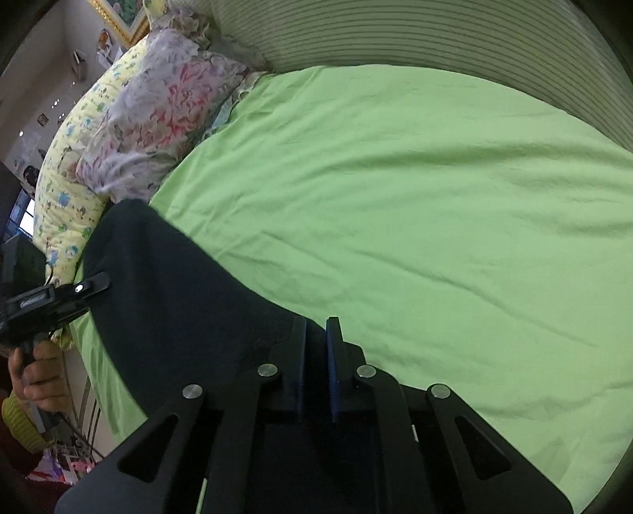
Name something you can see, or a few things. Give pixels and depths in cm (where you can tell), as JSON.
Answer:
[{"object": "yellow patterned pillow", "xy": [67, 178]}, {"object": "green sheet", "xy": [415, 218], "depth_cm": 17.9}, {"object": "pants", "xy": [178, 292]}]

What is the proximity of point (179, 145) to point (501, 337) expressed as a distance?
525mm

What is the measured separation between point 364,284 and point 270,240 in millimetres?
103

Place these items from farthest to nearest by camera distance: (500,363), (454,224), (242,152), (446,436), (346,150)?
(242,152) > (346,150) > (454,224) > (500,363) > (446,436)

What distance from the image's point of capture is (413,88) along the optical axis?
0.723 ft

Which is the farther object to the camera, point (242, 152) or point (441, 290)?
point (242, 152)

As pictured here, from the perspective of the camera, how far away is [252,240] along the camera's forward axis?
0.777ft

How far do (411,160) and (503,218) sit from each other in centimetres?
9.8

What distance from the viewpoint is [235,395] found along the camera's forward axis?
0.06 meters

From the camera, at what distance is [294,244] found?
0.725 feet

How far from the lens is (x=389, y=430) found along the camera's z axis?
49 millimetres

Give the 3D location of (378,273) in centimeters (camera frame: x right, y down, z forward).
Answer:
(4.8, 1.0, 17.6)

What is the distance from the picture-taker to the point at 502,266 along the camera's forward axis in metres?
0.14

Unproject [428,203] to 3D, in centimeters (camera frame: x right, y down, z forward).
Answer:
(9.4, -4.5, 17.8)

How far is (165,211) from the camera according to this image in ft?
0.99

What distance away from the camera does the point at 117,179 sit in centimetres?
32.8

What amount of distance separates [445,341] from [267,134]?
1.017ft
